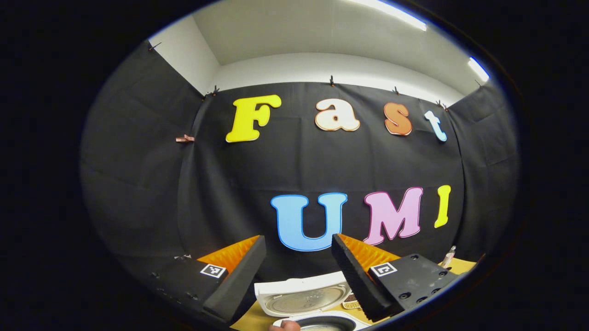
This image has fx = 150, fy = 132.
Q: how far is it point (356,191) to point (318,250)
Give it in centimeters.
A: 34.8
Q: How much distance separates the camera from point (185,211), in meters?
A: 0.564
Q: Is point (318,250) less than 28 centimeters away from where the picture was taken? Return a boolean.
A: false
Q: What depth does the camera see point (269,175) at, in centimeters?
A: 65.4
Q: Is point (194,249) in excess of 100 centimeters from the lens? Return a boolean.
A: false
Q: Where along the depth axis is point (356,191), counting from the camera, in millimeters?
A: 607
